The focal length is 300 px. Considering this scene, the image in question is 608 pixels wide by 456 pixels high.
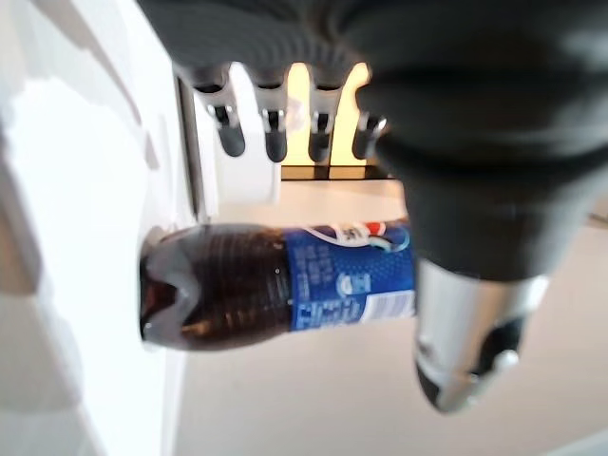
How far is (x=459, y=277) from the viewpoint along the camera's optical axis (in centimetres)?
7.4

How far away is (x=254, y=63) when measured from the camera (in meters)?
0.08

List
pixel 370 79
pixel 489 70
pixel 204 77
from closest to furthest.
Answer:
pixel 489 70
pixel 370 79
pixel 204 77

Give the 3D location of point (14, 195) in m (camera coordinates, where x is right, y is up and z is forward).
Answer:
(-0.064, 0.010, 0.064)

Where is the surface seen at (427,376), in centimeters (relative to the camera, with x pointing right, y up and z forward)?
(4.0, -4.5, 9.9)

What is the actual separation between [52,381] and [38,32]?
0.292 feet

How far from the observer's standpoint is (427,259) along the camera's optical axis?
0.253 ft

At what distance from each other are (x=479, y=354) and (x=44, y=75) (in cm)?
13.5

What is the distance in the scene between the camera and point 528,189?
5.5 centimetres

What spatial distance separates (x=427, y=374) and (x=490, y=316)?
0.112ft

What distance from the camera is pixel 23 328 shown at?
68 millimetres

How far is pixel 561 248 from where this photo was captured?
64mm

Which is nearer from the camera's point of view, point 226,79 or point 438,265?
point 438,265

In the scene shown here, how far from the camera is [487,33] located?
0.04 meters

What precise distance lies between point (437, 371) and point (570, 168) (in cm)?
6.9

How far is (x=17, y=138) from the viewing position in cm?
6.4

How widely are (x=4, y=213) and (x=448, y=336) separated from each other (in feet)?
0.36

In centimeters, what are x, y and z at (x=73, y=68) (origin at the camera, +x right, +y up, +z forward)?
(-6.9, 5.1, 8.7)

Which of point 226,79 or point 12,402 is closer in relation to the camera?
point 12,402

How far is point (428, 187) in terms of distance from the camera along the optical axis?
6.3cm

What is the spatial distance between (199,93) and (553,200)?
4.73 inches

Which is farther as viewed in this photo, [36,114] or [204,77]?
[204,77]

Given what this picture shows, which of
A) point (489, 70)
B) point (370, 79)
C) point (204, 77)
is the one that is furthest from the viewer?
point (204, 77)
